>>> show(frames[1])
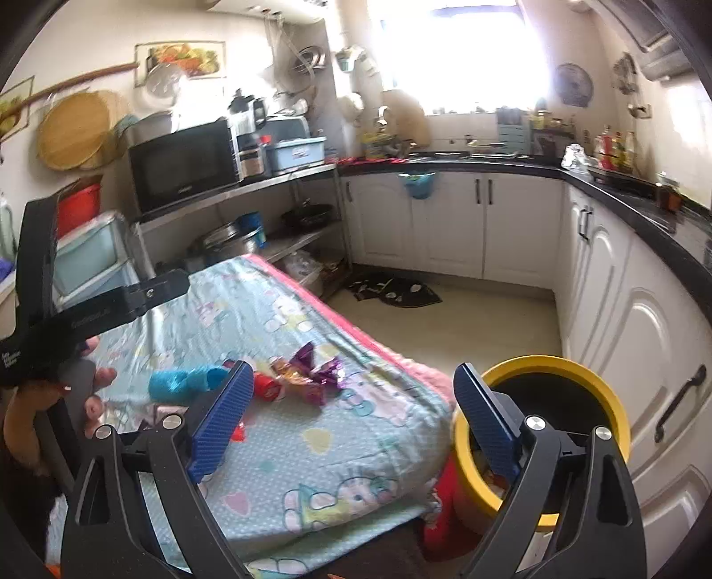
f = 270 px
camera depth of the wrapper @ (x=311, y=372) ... 32.6 centimetres.
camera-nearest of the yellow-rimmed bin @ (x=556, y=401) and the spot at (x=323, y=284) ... The yellow-rimmed bin @ (x=556, y=401).
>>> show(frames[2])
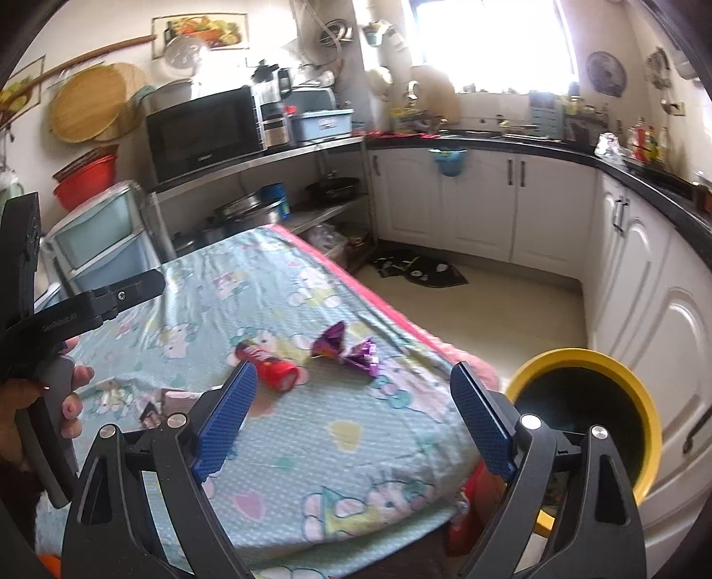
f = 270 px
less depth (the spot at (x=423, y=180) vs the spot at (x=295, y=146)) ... The spot at (x=295, y=146).
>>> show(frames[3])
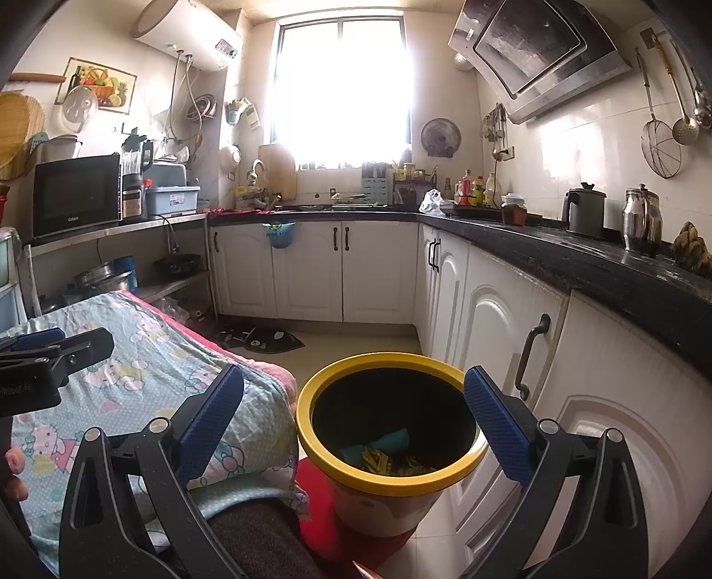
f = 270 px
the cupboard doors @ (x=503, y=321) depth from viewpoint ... 41.2 centimetres.
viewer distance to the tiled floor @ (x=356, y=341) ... 157.2 centimetres.
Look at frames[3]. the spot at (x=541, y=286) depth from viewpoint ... 29.1 centimetres.
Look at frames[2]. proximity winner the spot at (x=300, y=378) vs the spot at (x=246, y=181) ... The spot at (x=300, y=378).
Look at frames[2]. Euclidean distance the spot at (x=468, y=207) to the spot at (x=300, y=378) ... 129.3 centimetres.
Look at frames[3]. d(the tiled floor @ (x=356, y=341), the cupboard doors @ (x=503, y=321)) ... 120.7 centimetres.
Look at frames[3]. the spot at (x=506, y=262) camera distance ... 40.2 centimetres.
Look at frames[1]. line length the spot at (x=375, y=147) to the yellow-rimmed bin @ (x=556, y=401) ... 186.2 centimetres.
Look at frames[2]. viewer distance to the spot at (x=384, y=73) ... 138.5 centimetres.
